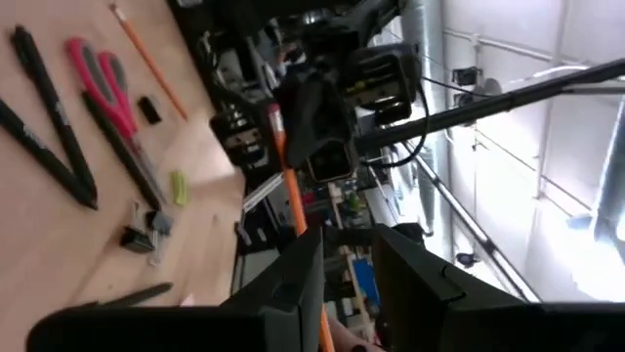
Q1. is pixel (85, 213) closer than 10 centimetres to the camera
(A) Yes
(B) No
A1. B

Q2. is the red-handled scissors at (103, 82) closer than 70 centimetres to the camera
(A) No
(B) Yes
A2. B

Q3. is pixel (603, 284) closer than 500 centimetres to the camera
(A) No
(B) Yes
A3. B

